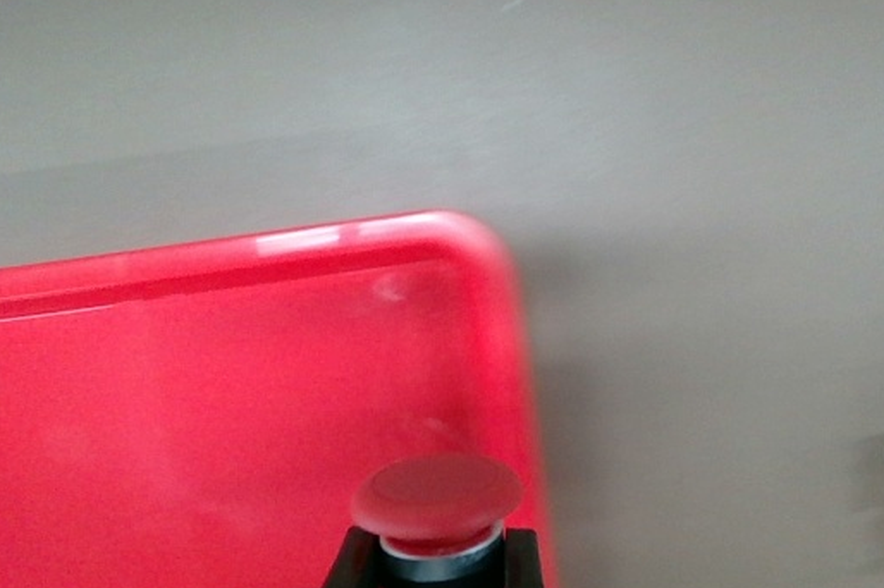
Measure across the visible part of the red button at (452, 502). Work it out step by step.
Actual span ≈ 4.0 cm
Edge pixels: (353, 516), (521, 493)
Apparent span = √((521 − 353)² + (516 − 493)²) = 170 px
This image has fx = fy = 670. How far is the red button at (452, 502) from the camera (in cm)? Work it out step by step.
Distance = focal length × actual span / apparent span = 670 × 4.0 / 170 = 15.8 cm
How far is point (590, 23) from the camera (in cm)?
30.9
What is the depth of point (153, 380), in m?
0.327
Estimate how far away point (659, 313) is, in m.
0.332
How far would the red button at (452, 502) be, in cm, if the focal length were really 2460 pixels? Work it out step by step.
Distance = focal length × actual span / apparent span = 2460 × 4.0 / 170 = 57.9 cm
